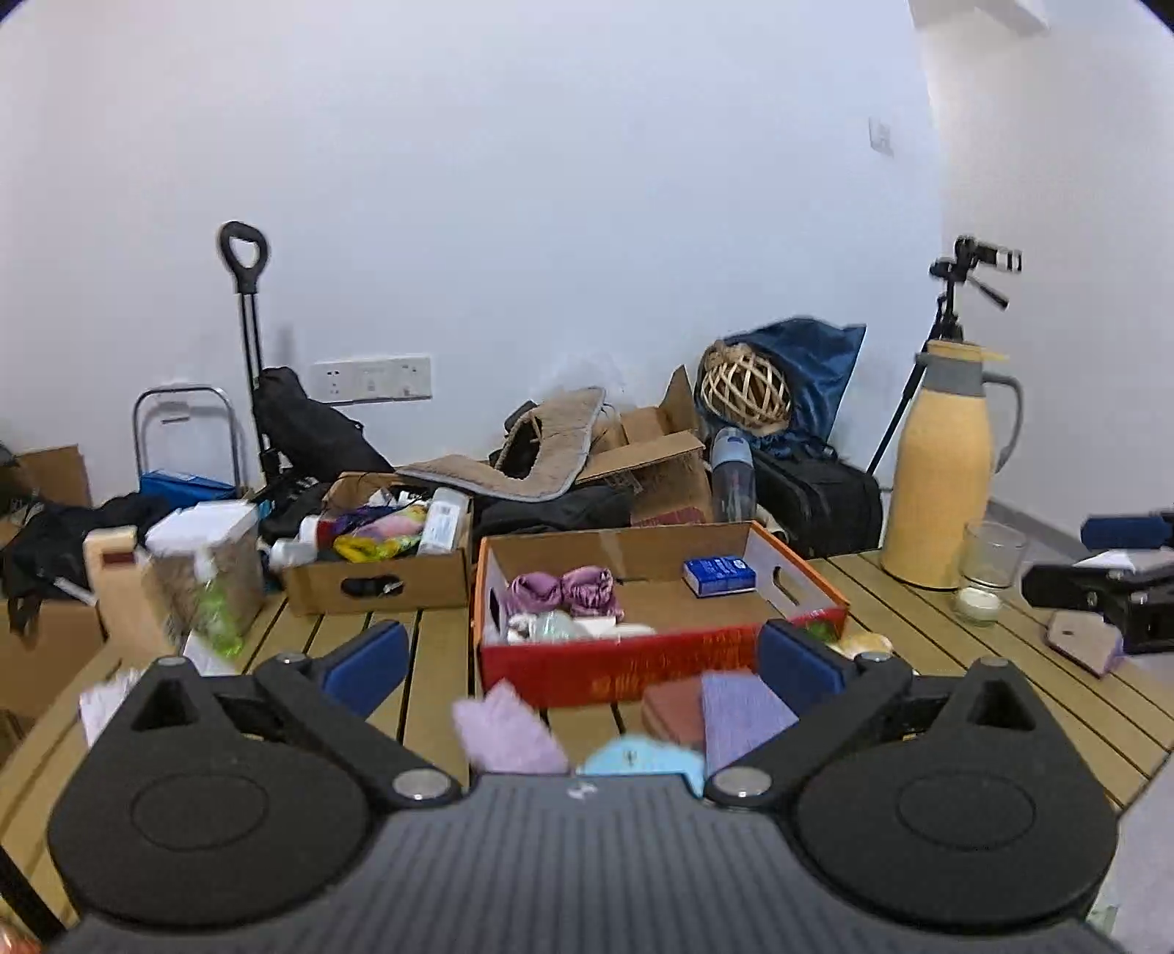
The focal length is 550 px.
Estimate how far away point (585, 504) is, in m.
0.698
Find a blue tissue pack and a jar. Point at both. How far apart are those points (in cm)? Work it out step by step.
Blue tissue pack: at (720, 574), depth: about 61.6 cm
Jar: at (245, 565), depth: about 53.2 cm
Difference across the image: about 54.2 cm
Depth difference = 61.6 - 53.2 = 8.4 cm
Total distance = sqrt(difference across the image^2 + depth difference^2) = sqrt(54.2^2 + 8.4^2) = 54.8 cm
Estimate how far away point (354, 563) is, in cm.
55.7
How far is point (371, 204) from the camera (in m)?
0.977
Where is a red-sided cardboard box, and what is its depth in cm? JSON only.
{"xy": [632, 665], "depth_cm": 42.5}
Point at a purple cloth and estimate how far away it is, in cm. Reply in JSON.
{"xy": [742, 716], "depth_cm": 34.7}
